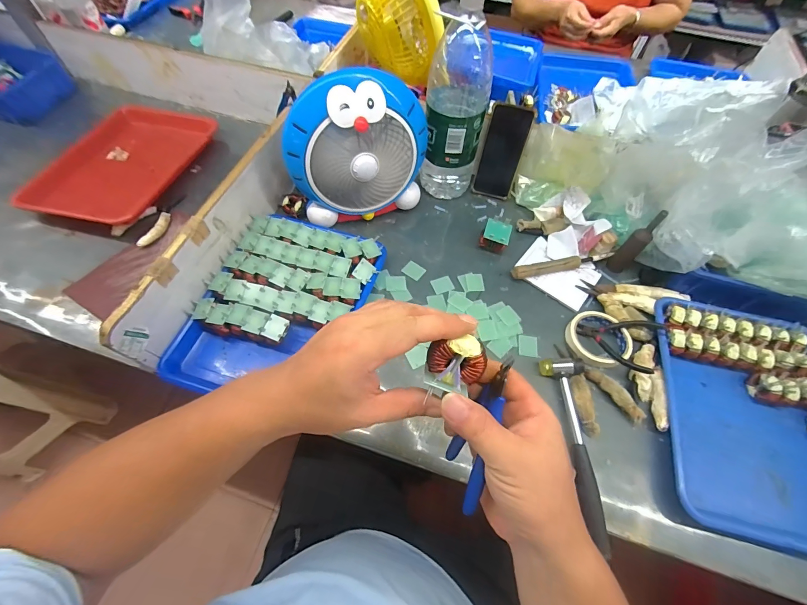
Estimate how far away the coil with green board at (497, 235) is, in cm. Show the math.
Edges: (501, 221), (490, 251)
True size parallel to the image plane ≈ 6.0 cm
Size in pixels = √((501 − 490)² + (251 − 221)²) = 32 px
Focal length ≈ 350 px
Depth = focal length × true size ÷ size in pixels = 350 × 6.0 ÷ 32 = 65.6 cm
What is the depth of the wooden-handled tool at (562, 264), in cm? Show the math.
Edges: (510, 273), (610, 256)
True size parallel to the image plane ≈ 18.1 cm
Size in pixels = √((610 − 510)² + (273 − 256)²) = 101 px
Depth = focal length × true size ÷ size in pixels = 350 × 18.1 ÷ 101 = 62.7 cm
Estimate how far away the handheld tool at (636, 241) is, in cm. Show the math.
Edges: (666, 210), (610, 271)
True size parallel to the image plane ≈ 14.1 cm
Size in pixels = √((666 − 610)² + (271 − 210)²) = 83 px
Depth = focal length × true size ÷ size in pixels = 350 × 14.1 ÷ 83 = 59.5 cm
